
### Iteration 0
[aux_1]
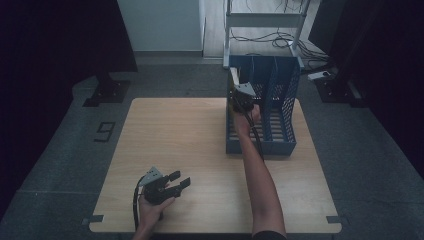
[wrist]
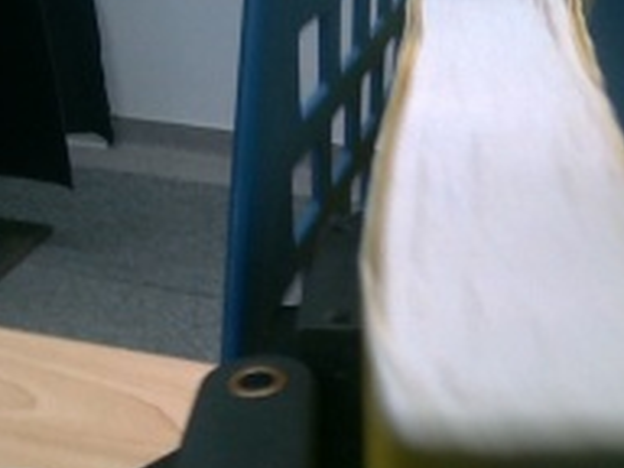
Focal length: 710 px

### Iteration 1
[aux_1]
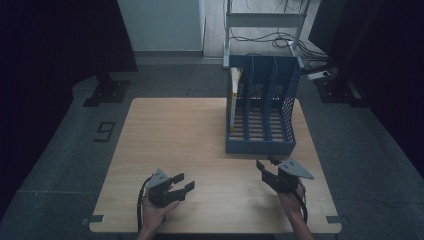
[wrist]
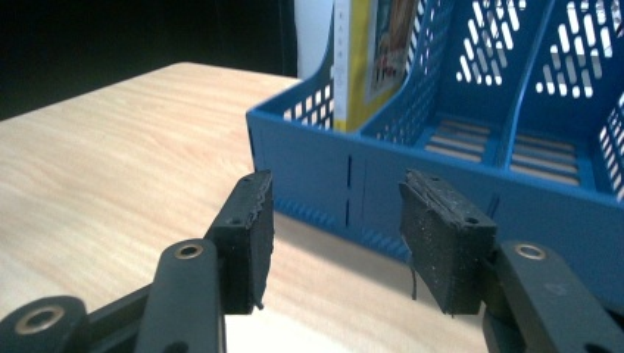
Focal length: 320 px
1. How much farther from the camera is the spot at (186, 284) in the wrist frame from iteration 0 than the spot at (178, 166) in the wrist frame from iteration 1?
111cm
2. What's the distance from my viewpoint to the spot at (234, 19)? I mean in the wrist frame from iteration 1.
152cm
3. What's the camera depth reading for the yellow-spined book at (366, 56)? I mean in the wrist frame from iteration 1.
31cm
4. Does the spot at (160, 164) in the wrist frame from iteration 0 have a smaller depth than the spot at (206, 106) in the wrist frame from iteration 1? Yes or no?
No
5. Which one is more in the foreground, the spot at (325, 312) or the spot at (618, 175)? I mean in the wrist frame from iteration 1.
The spot at (325, 312)
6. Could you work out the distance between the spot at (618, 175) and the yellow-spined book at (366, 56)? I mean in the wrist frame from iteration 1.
24cm
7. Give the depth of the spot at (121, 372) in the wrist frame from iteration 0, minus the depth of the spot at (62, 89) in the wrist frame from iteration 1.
-79cm
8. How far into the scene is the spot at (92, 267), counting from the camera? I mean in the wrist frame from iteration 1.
23cm
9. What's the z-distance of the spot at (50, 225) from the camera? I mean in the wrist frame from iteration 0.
164cm
